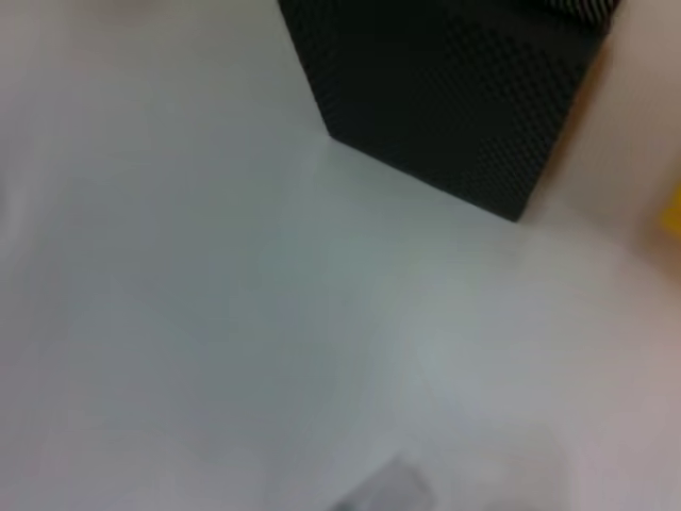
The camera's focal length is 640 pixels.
> Along the viewing direction, how far away is the spot at pixel column 238, row 374, in cm? Answer in JSON.
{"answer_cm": 21.0}
> How far is the spot at pixel column 649, row 229 from where the picture was taken, in cm? Answer in JSON.
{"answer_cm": 20.3}
> What distance separates the spot at pixel column 347, row 233 from the camera, in cm? Answer in JSON.
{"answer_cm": 21.6}
> I want to know how far the spot at pixel column 608, row 356 is from the camera. Measure in cm. Answer in JSON.
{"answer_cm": 19.6}
> Estimate the camera's range to the spot at pixel column 337, row 106. Measure in cm. Answer in JSON.
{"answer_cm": 19.2}
